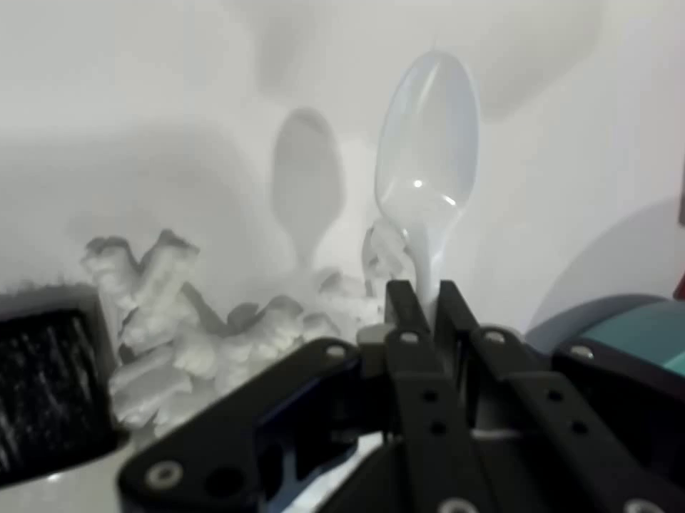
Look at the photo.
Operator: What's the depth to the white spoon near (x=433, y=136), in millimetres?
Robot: 160
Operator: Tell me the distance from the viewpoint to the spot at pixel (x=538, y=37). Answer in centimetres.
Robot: 21.7
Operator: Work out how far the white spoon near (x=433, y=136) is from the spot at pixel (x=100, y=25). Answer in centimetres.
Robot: 11.8
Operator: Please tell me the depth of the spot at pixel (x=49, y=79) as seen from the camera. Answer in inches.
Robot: 7.0
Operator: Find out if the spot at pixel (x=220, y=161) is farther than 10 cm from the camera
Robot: Yes
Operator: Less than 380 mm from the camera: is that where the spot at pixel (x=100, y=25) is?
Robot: Yes
